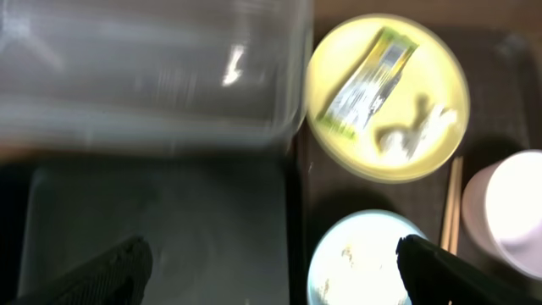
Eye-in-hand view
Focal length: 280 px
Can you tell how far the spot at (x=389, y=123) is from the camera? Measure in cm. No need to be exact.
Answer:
I'd estimate 31 cm.
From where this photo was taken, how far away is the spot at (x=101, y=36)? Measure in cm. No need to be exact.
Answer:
It's about 29 cm away.
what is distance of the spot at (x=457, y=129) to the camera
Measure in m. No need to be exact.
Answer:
The depth is 0.30 m.
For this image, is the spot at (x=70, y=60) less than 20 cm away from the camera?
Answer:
no
